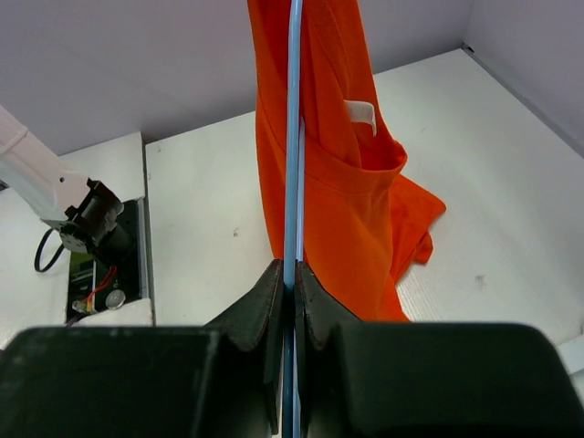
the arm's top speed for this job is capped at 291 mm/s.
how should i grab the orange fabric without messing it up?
pinch it gently by an edge and lift slowly so it doesn't snag or stretch.
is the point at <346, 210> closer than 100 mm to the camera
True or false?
False.
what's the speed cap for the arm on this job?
the arm is capped at 291 mm/s.
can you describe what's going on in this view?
a piece of orange fabric hangs down over a white surface, with a thin blue vertical strip in front of it. two dark gripper fingers show at the bottom, and on the left there's a white and black mechanical part next to a dark box with some wires.
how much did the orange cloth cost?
can't tell from the photo
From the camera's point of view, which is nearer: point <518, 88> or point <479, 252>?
Point <479, 252>.
